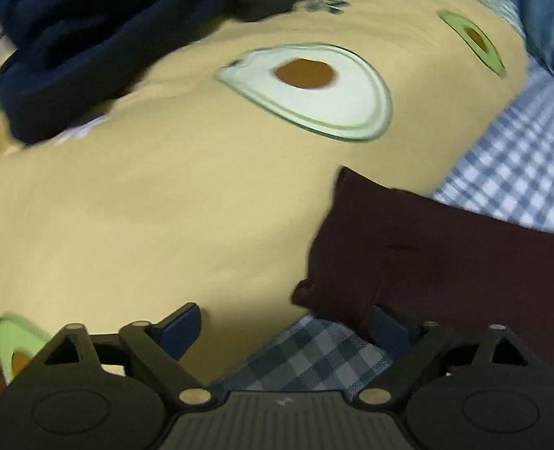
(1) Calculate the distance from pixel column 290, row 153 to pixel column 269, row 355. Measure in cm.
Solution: 13.6 centimetres
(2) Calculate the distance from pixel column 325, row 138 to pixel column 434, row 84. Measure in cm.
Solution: 13.6 centimetres
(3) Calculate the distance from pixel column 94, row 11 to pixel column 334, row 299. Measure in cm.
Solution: 33.2 centimetres
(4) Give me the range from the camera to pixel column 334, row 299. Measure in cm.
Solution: 18.6 centimetres
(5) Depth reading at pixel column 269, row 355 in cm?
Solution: 20.2 centimetres
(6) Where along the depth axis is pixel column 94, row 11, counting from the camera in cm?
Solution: 20.4 centimetres
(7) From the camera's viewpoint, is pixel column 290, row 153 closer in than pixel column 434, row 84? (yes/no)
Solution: yes
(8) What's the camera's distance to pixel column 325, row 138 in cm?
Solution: 18.3 centimetres
